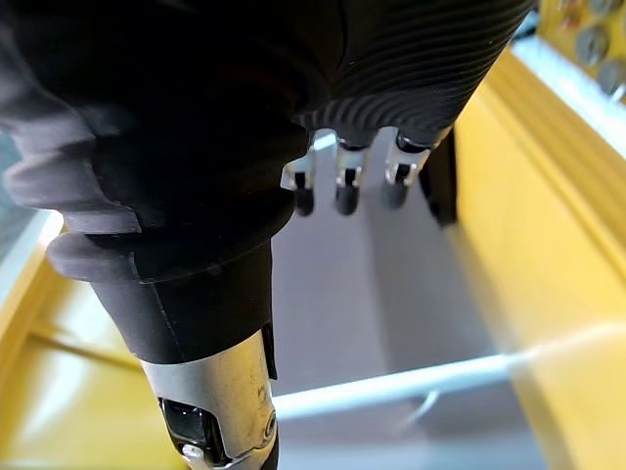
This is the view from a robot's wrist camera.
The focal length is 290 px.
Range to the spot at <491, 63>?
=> 83 mm.
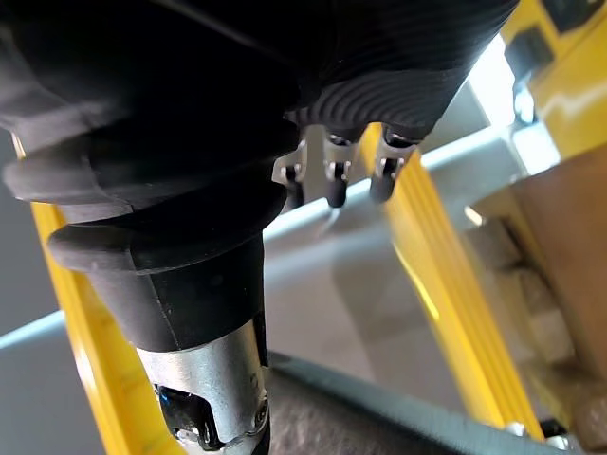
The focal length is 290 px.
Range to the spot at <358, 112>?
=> 111 mm.
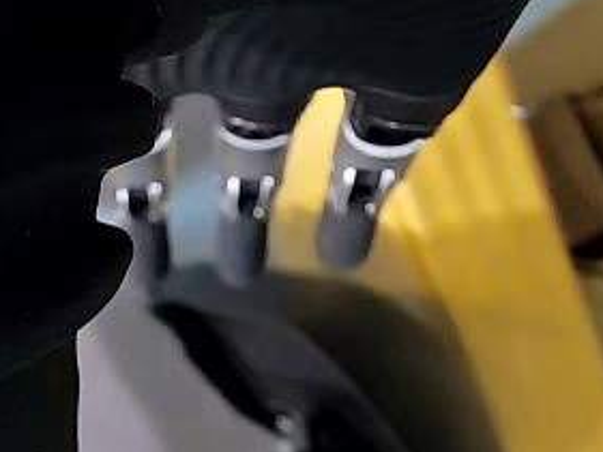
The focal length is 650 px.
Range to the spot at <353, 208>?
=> 178 mm.
